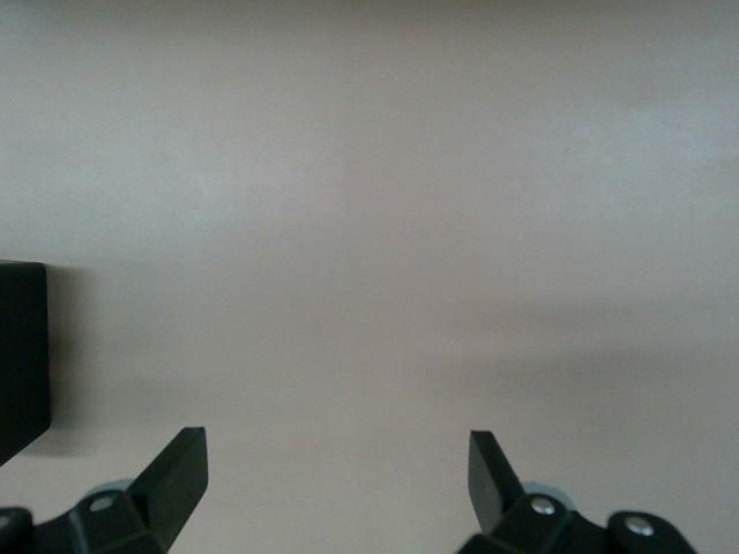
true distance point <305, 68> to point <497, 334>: 39.8 centimetres
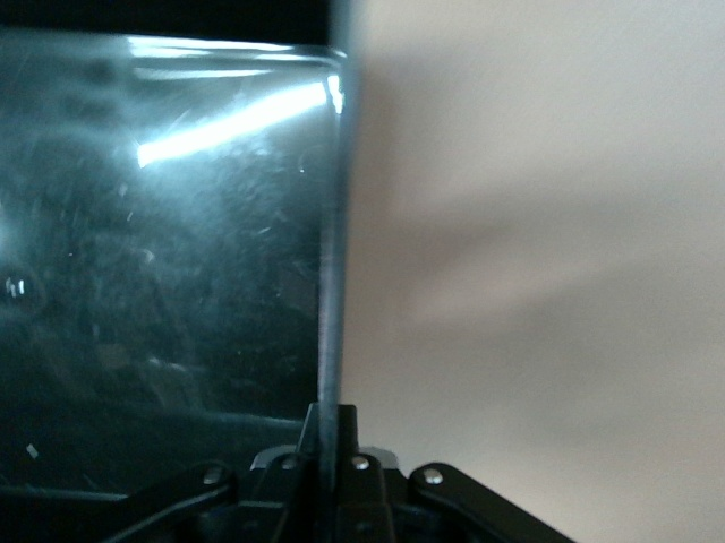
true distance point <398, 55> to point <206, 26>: 7.8 centimetres
